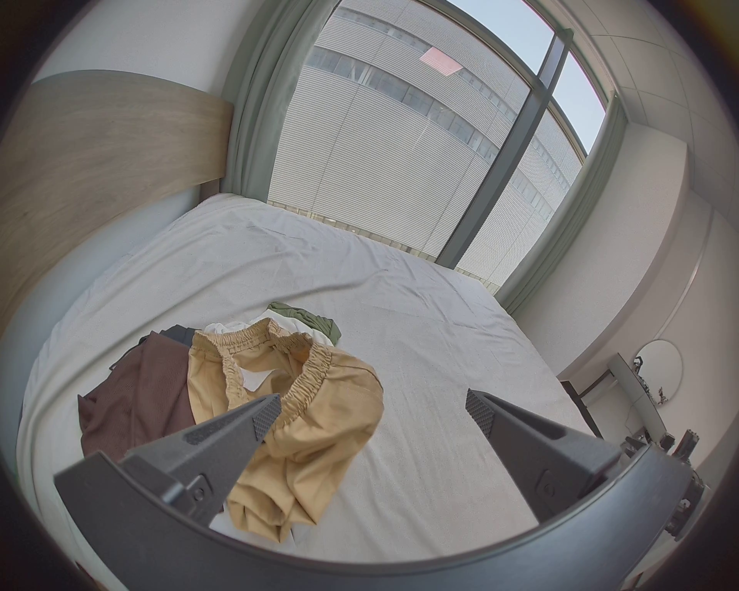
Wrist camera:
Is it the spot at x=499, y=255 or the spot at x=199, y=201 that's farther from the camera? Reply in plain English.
The spot at x=499, y=255 is farther.
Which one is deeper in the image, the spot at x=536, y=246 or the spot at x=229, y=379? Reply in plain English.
I'd go with the spot at x=536, y=246.
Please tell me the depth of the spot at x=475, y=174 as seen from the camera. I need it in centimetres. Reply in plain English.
About 119.6 cm from the camera.
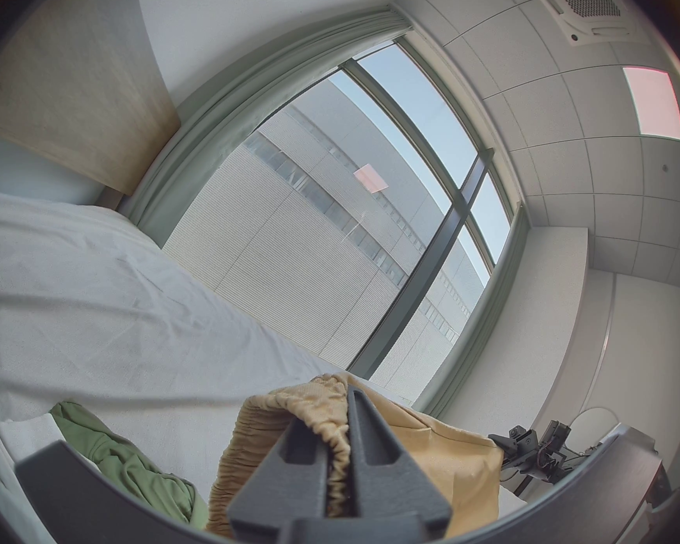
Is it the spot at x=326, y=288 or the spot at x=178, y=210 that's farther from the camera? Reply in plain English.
The spot at x=326, y=288 is farther.
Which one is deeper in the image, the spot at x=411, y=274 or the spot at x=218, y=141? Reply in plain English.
I'd go with the spot at x=411, y=274.
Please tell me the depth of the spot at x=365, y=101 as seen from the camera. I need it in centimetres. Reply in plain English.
About 119.0 cm from the camera.
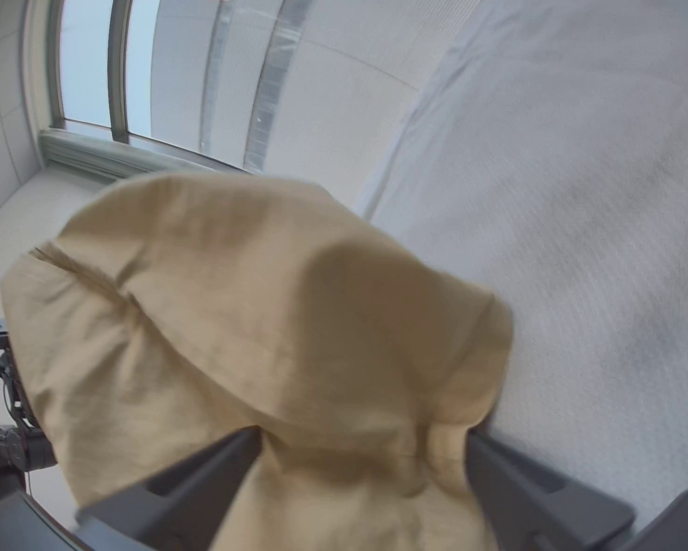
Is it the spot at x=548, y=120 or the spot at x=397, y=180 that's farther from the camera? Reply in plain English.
The spot at x=397, y=180 is farther.
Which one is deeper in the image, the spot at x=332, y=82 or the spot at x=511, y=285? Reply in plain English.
I'd go with the spot at x=332, y=82.
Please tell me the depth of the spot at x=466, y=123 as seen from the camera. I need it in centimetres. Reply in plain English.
About 20.3 cm from the camera.
